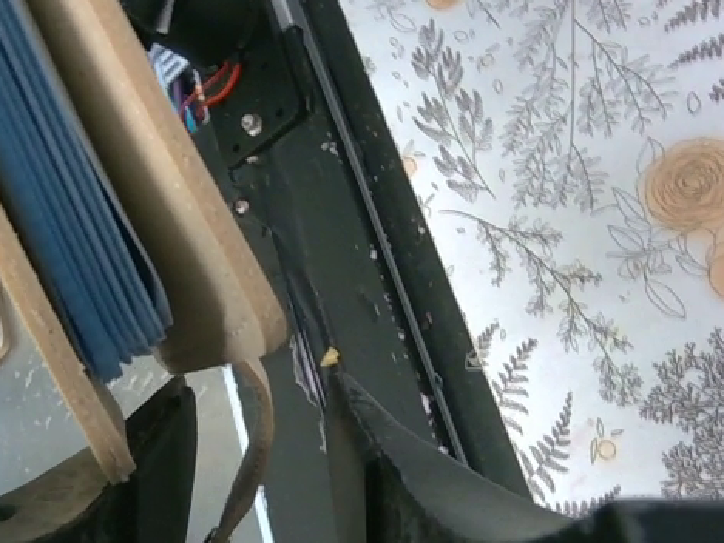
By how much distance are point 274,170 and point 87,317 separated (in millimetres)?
345

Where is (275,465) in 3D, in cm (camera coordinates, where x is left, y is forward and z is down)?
(5.1, 38.6, 11.4)

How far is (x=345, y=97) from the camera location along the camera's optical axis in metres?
0.413

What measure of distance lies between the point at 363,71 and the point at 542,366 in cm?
20.3

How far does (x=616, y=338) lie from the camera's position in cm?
30.5

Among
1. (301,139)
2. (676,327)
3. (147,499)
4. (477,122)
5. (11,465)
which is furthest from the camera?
(11,465)

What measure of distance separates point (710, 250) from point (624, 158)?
0.054 metres

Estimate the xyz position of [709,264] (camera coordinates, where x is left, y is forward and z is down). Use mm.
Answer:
(-138, 291, -2)

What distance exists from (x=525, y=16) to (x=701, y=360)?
0.608 ft

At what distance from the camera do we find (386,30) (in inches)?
15.79

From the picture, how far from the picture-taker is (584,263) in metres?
0.318

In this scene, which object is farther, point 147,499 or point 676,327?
point 676,327

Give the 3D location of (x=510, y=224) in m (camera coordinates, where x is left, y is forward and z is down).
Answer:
(-0.070, 0.339, -0.023)

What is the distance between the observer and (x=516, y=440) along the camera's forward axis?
31.9 cm

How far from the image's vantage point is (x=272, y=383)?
0.396m

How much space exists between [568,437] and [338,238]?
0.164 m

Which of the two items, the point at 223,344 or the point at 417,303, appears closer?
the point at 223,344

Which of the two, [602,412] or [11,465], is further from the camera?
[11,465]

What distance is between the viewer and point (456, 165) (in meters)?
0.361

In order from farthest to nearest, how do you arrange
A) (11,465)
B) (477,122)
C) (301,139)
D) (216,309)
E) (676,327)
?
(11,465) → (301,139) → (477,122) → (676,327) → (216,309)

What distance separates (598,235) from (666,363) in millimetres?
62

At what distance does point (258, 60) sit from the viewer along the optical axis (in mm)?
445

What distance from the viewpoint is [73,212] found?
3.50 inches
